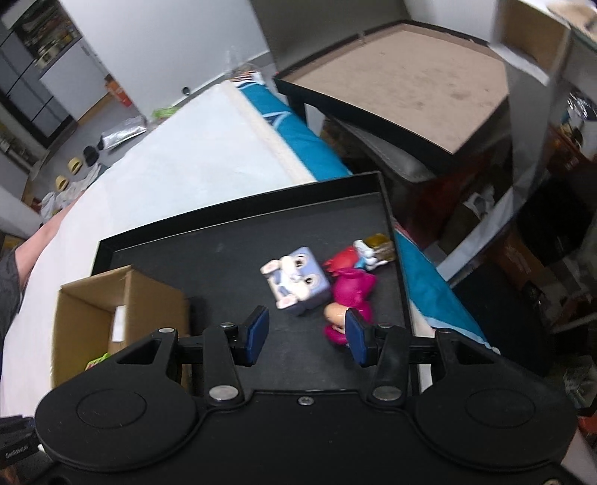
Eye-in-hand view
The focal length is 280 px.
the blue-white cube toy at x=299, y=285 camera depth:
22.9 cm.
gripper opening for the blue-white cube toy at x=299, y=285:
4.6 cm.
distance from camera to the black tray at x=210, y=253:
31.4 cm.
